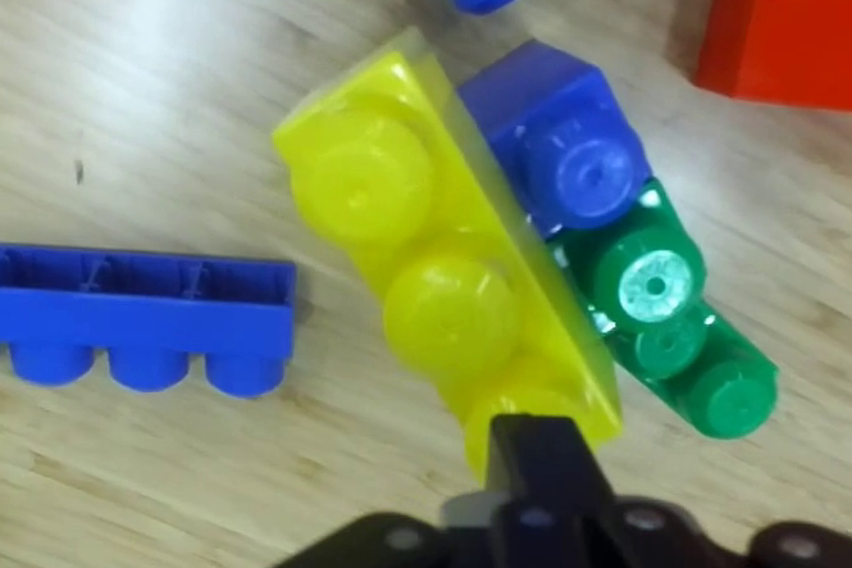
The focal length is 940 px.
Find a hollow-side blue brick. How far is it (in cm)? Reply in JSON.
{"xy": [82, 309], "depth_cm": 30.1}
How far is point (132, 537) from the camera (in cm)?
37.4
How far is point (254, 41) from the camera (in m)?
0.288
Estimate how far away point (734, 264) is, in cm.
32.0
